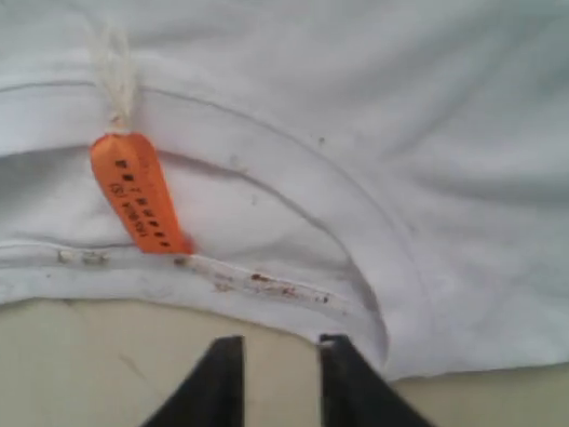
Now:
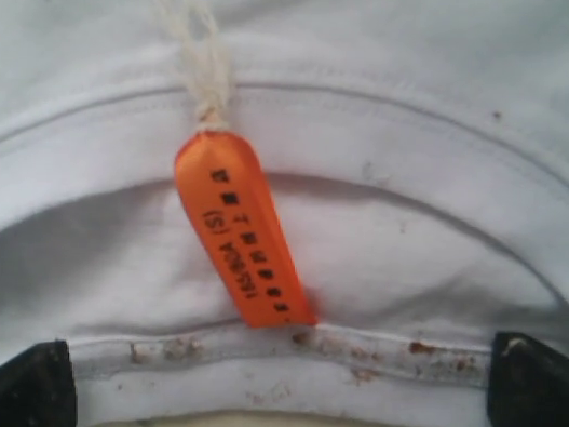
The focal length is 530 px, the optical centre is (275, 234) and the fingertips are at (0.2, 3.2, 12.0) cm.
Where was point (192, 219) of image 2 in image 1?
[101, 187]
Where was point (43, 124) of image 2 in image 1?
out of view
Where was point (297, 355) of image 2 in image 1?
[178, 271]
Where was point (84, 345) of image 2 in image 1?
[23, 245]
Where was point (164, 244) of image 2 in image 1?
[85, 187]
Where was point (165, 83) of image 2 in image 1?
[90, 80]
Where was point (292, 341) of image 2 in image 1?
[174, 262]
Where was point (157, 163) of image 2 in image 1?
[81, 134]
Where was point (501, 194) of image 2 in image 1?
[319, 190]
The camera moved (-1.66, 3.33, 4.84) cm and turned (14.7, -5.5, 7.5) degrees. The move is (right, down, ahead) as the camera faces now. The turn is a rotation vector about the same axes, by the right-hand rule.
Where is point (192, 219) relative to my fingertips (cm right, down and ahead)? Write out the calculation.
Same point in image 1: (101, 187)
Lens distortion: small
Without the rotation = (101, 187) rotated by (-14.7, 5.5, -7.5) degrees = (158, 343)
Shift in y = 343 - 219 = 124 px
Pixels from centre = 343 - 234 = 109 px
Depth = (focal length * move down - pixels from centre * move ahead) / shift = (530 * 3.33 - 109 * 4.84) / 124 = (1764.9 - 527.56) / 124 = 1237.34 / 124 = 10.0 cm
Right of the camera = (x - centre x) * depth / focal length = (192 - 275) * 10.0 / 530 = -1.6 cm
Down from the camera = (y - centre y) * depth / focal length = (219 - 234) * 10.0 / 530 = -0.3 cm
Offset = (right, down, depth) - fingertips = (-1.6, -0.3, 10.0) - (0.2, 3.2, 12.0) = (-1.8, -3.5, -2.0) cm
Between the fingers? no
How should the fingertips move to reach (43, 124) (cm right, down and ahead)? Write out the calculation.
Same point in image 1: out of view, so can't triangulate
Estimated depth ~ 11.3 cm
Right of the camera = (x - centre x) * depth / focal length = (43 - 275) * 11.3 / 530 = -4.9 cm
Down from the camera = (y - centre y) * depth / focal length = (124 - 234) * 11.3 / 530 = -2.3 cm
Offset = (right, down, depth) - fingertips = (-4.9, -2.3, 11.3) - (0.2, 3.2, 12.0) = (-5.1, -5.5, -0.7) cm
Between the fingers? no
